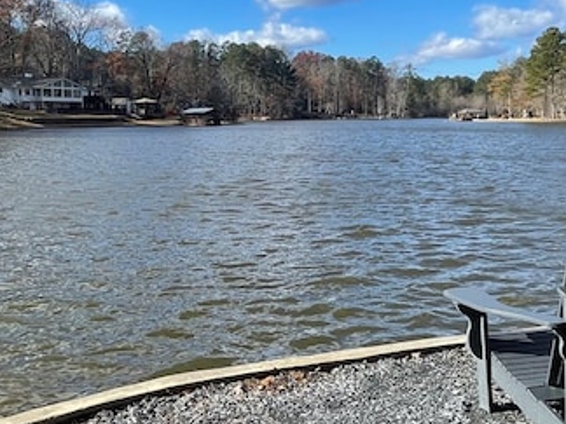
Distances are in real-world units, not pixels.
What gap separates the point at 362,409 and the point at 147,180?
58.4 feet

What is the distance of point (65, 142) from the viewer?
143 ft

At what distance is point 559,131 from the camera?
214ft

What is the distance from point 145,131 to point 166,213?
2157 inches

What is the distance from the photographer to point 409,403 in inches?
152

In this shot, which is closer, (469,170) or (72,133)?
(469,170)

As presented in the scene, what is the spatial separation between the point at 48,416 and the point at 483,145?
42.7 m

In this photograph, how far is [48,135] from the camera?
54.0 m

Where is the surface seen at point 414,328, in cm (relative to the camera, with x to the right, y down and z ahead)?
(130, 116, 652)

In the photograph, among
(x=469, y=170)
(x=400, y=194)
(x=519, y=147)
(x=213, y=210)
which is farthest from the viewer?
(x=519, y=147)

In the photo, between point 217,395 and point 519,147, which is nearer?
point 217,395

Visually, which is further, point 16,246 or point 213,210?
point 213,210

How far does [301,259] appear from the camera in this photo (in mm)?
9593

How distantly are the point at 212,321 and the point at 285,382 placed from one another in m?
2.59

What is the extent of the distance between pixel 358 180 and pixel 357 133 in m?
46.4

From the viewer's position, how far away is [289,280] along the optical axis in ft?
27.4

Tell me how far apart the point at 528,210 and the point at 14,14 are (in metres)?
70.9

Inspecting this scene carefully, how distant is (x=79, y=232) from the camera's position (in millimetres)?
11491

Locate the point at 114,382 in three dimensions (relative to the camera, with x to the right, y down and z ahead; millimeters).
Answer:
(-1352, 1361, 5073)

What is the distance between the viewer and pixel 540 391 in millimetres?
3372

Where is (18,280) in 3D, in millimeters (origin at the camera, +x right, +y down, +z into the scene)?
(-3467, 888, 8158)

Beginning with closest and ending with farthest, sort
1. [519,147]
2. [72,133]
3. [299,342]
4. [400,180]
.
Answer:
[299,342], [400,180], [519,147], [72,133]

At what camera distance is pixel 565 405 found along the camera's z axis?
322 cm
